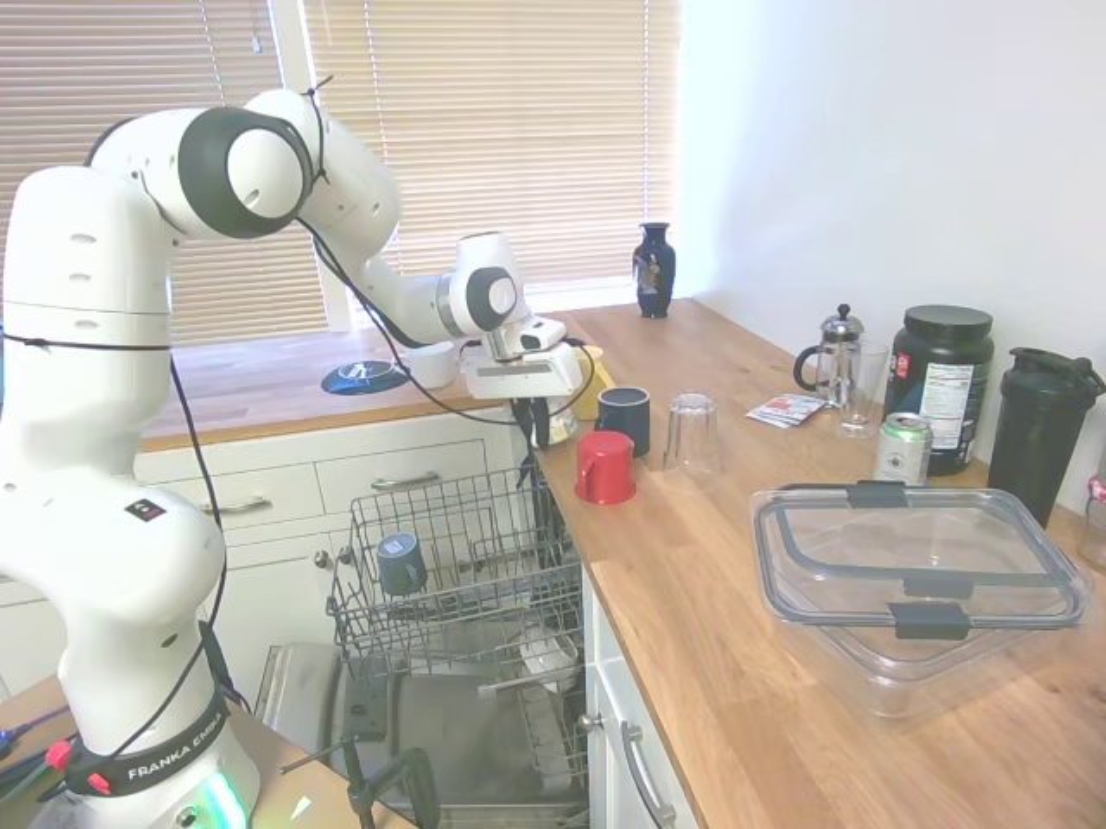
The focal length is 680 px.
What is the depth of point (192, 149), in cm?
51.3
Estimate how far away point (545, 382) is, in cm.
101.8
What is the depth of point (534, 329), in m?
0.988
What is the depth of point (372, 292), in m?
0.874
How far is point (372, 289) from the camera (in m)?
0.871
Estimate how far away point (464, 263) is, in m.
0.915
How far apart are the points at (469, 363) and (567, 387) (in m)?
0.178
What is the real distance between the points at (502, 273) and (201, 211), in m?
0.440
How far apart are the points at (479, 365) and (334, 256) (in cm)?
34.0
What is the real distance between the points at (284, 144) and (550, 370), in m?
0.526
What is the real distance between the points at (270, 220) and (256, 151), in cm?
5.3
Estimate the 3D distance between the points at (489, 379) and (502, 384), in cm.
2.3
